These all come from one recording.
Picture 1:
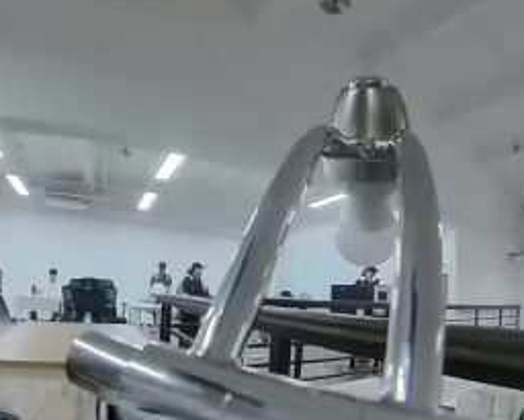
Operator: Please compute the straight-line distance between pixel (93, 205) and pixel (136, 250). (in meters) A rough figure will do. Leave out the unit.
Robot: 1.3
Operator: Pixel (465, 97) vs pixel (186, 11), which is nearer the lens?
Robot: pixel (186, 11)
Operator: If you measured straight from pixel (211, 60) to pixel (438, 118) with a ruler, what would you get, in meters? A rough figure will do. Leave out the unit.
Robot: 3.3
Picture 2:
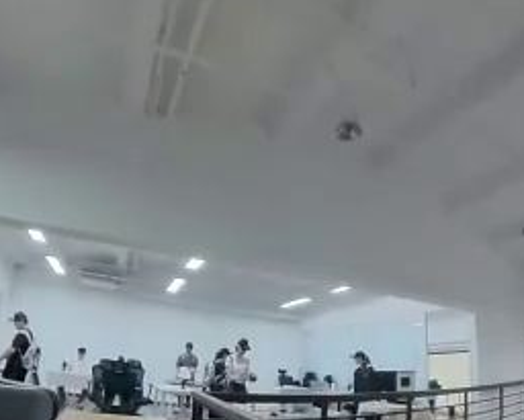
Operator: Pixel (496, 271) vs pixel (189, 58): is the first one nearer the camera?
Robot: No.
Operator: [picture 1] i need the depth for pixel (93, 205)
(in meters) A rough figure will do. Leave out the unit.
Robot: 6.0
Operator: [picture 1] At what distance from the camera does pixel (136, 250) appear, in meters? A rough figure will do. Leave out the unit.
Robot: 6.2
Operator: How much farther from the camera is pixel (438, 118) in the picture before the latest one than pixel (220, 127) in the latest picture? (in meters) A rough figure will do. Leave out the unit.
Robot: 0.9
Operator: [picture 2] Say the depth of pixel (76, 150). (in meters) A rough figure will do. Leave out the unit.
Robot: 2.6
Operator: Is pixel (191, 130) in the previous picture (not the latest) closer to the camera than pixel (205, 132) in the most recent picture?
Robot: Yes.
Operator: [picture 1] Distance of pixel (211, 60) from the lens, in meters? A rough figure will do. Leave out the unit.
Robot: 2.8
